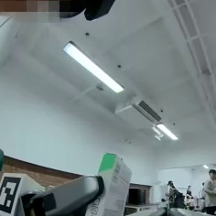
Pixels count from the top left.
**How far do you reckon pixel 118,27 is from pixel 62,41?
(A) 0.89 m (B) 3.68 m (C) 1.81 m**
(A)

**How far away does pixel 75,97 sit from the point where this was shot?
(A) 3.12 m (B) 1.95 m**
(A)

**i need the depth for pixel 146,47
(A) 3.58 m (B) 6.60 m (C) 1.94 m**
(C)

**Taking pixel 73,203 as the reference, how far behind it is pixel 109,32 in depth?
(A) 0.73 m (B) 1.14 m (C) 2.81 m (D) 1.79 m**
(D)

